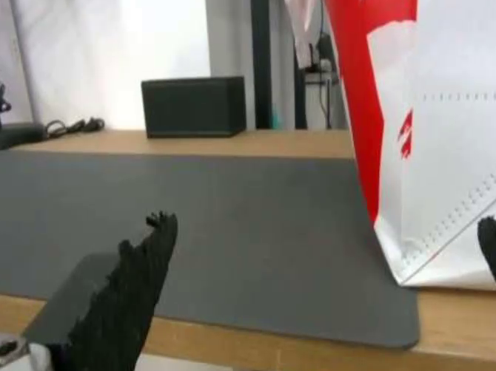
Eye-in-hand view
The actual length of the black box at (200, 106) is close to 0.224 metres.
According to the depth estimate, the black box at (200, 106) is 0.775 metres from the camera.
